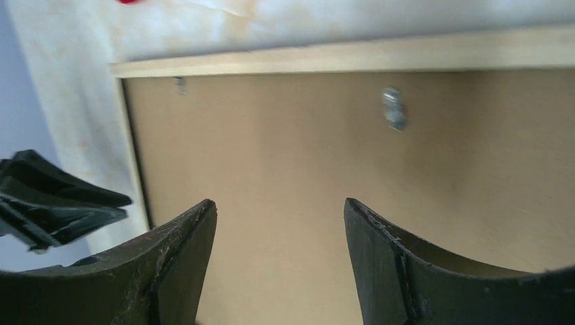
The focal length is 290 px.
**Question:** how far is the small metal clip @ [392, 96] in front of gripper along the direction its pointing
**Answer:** 5.5 cm along the approach axis.

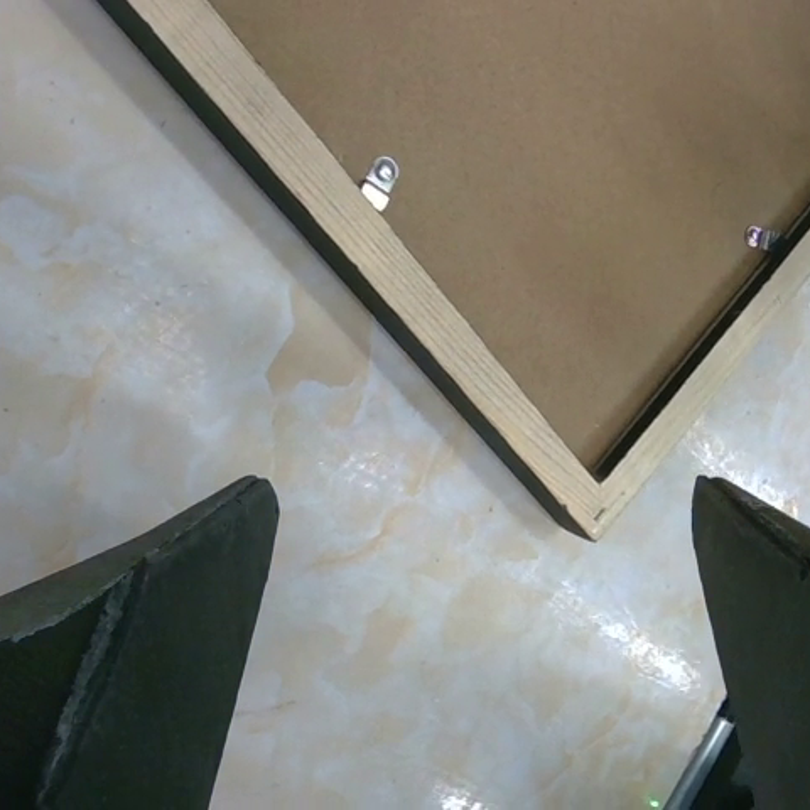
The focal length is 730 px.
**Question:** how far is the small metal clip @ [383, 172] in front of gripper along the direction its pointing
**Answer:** 10.5 cm along the approach axis.

